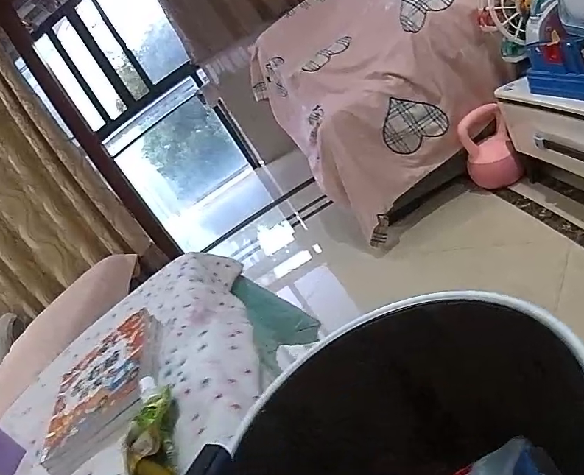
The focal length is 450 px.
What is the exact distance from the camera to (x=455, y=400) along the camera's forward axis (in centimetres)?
26.0

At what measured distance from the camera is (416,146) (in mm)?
1333

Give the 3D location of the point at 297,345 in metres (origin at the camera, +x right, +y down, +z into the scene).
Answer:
(0.007, 0.178, 0.735)

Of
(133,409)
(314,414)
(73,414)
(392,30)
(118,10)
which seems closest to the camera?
(314,414)

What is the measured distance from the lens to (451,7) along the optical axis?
117.4cm

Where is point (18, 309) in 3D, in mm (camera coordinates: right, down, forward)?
(-1628, 325, 2302)

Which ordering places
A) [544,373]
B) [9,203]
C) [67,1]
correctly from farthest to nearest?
[67,1] > [9,203] > [544,373]

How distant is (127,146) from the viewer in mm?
3648

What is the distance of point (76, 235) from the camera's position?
2.233 meters

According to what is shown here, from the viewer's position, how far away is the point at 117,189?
2.340m

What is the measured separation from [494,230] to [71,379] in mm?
1077

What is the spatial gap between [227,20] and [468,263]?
2919 millimetres

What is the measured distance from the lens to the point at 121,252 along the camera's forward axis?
7.492ft

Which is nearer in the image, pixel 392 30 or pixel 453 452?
pixel 453 452

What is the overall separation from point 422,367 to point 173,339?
0.300m

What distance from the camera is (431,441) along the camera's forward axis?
0.928ft

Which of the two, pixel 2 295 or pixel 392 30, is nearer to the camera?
pixel 392 30

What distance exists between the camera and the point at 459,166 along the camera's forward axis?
4.628ft

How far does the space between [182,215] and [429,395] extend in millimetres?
3789

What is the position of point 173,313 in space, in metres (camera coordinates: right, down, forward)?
(-0.148, 0.088, 0.543)

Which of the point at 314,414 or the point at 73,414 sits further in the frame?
the point at 73,414

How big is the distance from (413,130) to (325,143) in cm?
26.7

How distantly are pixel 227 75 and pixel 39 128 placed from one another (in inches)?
67.81
